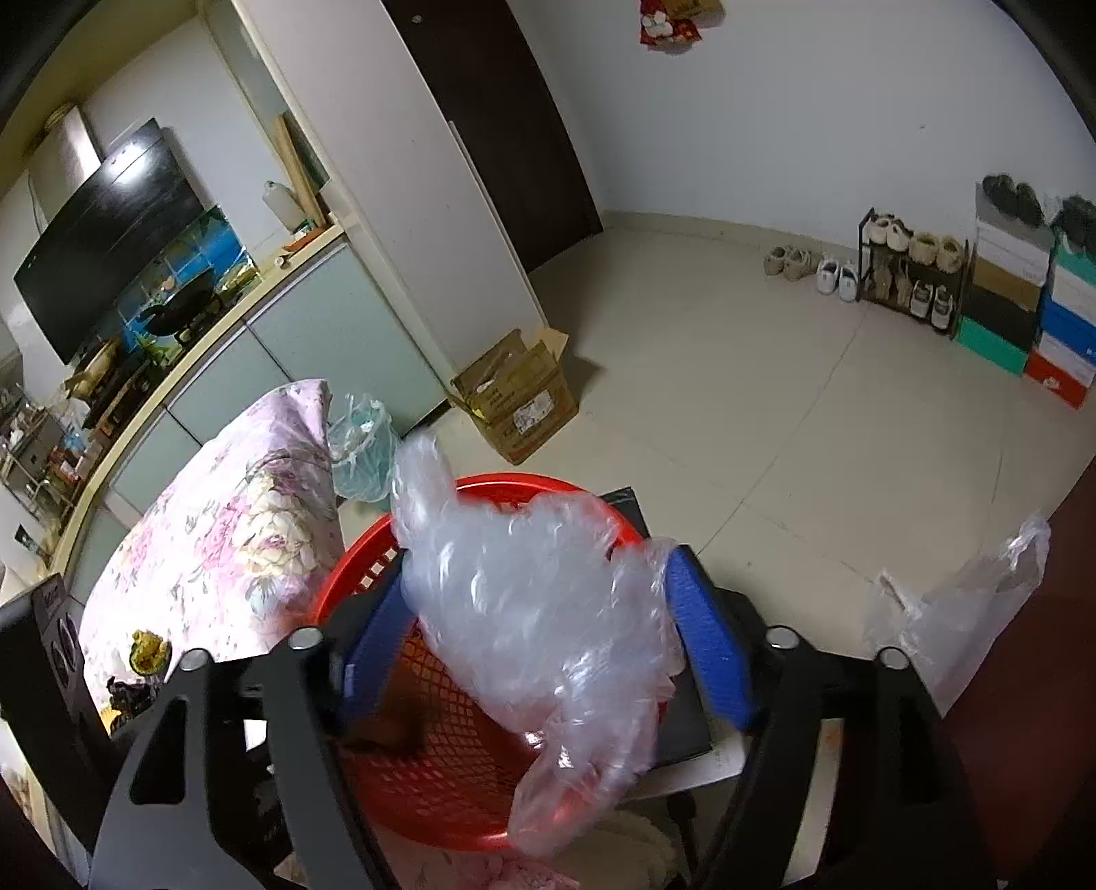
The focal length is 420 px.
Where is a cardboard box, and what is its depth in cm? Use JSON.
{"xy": [515, 393], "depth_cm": 110.3}
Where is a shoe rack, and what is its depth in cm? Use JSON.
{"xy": [873, 255], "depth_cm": 97.8}
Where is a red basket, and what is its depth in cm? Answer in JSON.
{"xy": [424, 802], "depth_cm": 16.3}
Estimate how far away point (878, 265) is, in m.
0.99
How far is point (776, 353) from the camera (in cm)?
111.6
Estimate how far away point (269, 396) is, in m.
0.49
